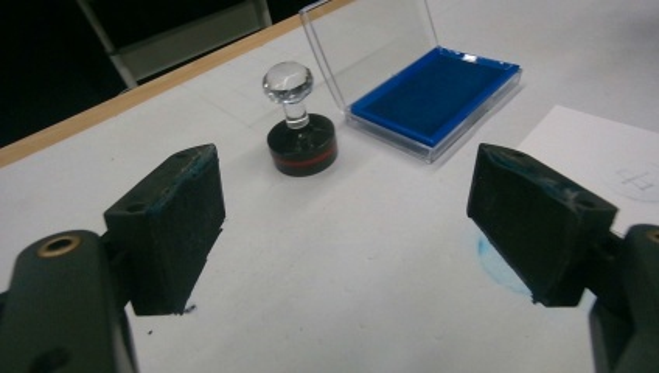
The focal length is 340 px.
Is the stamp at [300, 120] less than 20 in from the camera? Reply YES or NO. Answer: YES
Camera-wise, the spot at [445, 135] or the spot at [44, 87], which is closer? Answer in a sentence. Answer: Of the spot at [445, 135] and the spot at [44, 87], nearest the camera position is the spot at [445, 135].
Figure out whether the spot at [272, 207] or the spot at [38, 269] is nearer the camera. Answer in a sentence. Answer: Measured from the camera, the closer of the spot at [38, 269] and the spot at [272, 207] is the spot at [38, 269].
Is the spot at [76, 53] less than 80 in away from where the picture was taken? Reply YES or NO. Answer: YES
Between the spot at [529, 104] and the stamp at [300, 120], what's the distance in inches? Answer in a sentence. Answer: In the real scene, the spot at [529, 104] and the stamp at [300, 120] are separated by 7.5 in, point to point.
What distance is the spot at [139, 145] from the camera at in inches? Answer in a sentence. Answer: The depth at the spot at [139, 145] is 12.4 in.
